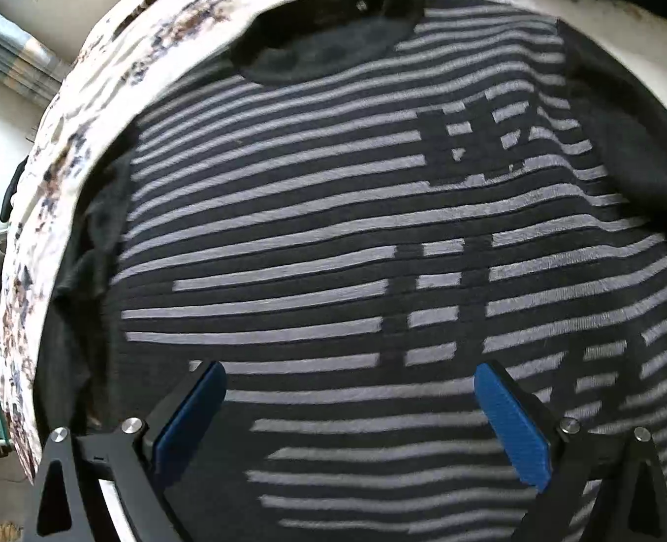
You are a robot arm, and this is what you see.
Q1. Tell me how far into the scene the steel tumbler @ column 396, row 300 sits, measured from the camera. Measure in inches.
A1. not in frame

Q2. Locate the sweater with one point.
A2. column 396, row 253

